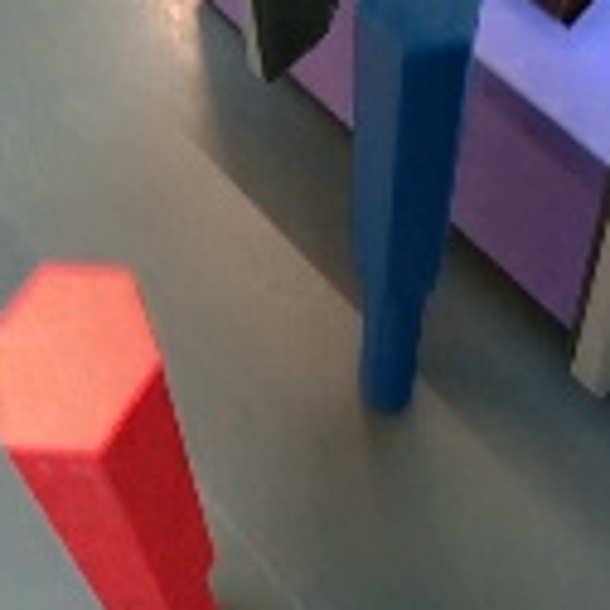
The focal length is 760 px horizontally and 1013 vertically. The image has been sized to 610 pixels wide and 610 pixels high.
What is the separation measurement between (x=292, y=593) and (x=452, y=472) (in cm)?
4.8

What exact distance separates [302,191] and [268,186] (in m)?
0.011

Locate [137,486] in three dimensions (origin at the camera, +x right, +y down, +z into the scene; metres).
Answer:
(-0.022, 0.018, 0.105)

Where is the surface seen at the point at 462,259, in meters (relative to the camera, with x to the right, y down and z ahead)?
(0.048, -0.010, 0.226)

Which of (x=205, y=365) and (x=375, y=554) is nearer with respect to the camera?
(x=375, y=554)

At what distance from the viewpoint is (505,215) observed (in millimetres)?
205

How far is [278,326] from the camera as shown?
218 mm

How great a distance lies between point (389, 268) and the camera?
6.24 inches

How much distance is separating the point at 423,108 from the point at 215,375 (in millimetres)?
103

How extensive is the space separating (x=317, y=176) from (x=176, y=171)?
0.044 m

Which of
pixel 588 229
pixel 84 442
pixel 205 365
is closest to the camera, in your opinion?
pixel 84 442

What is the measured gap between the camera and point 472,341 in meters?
0.214

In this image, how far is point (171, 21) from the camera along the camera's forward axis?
0.274 meters

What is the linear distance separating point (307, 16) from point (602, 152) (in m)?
0.073

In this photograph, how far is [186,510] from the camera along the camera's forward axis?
12.4cm

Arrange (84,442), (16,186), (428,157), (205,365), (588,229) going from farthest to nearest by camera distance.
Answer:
1. (16,186)
2. (205,365)
3. (588,229)
4. (428,157)
5. (84,442)

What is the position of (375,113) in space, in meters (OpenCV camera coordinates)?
(0.013, -0.026, 0.136)

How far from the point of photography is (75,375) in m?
0.097

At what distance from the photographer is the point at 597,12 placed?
0.625ft

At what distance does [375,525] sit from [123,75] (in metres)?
0.146

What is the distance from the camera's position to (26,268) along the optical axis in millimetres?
230

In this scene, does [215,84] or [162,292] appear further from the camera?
[215,84]
